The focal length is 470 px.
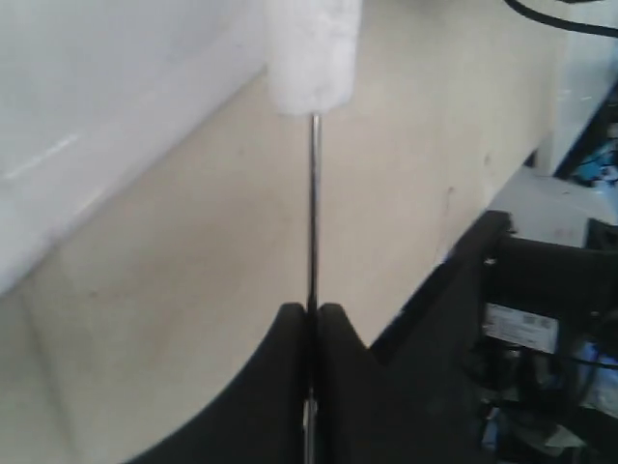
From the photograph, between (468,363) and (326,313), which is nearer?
(326,313)

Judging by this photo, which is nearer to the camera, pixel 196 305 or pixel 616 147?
pixel 196 305

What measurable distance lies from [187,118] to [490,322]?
37.4 cm

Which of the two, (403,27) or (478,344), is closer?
(403,27)

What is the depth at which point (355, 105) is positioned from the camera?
0.262m

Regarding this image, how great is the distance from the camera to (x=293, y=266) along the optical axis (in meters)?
0.233

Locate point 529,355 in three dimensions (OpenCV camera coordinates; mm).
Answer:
(208, 135, 449)

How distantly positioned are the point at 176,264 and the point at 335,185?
0.356ft

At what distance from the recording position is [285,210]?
0.732 ft

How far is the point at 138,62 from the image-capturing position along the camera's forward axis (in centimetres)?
15.2

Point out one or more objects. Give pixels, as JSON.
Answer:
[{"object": "thin grey metal skewer", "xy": [314, 214]}]

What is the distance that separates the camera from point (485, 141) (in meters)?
0.460

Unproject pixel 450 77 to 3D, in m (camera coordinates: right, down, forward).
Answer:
(0.111, -0.102, 0.368)

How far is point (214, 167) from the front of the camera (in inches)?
7.25

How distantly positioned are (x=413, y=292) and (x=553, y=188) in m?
1.245

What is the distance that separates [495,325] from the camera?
1.452 feet

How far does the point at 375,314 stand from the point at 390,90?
0.473 feet

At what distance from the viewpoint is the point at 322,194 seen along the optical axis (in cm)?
24.6
